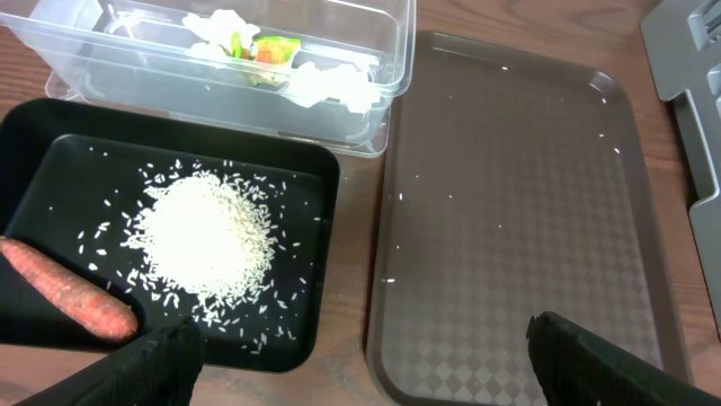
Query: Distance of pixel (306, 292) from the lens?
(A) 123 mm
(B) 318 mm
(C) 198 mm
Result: B
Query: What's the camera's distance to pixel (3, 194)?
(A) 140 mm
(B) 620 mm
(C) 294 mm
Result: C
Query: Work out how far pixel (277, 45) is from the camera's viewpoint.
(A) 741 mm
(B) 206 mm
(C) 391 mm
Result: C
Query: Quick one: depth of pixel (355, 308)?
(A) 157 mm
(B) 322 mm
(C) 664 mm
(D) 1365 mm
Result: B
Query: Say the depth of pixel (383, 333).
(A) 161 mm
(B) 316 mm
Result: B
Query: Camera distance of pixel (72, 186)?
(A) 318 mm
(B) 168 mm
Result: A
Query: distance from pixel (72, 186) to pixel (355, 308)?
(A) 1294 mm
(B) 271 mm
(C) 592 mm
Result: B
